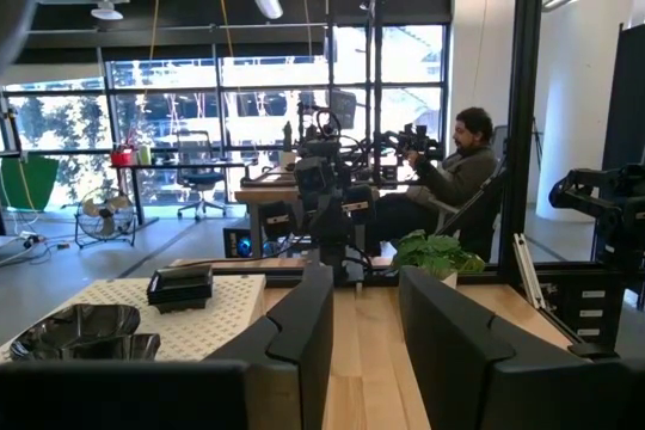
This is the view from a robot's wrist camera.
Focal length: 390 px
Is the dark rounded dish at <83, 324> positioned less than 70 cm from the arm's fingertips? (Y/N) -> Y.
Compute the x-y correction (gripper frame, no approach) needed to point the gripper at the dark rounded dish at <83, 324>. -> Left 23.1 cm; down 14.7 cm.
